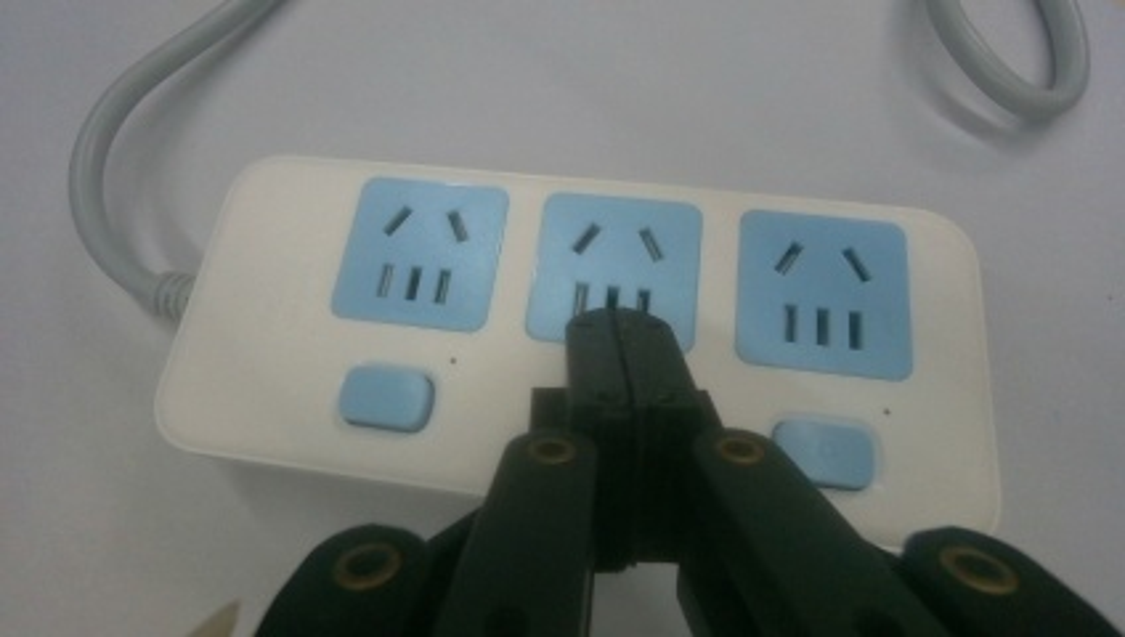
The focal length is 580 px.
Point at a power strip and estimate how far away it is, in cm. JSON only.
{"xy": [396, 282], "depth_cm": 12.3}
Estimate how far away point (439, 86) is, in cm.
17.7
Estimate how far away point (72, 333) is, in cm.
15.6
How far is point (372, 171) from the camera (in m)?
0.133
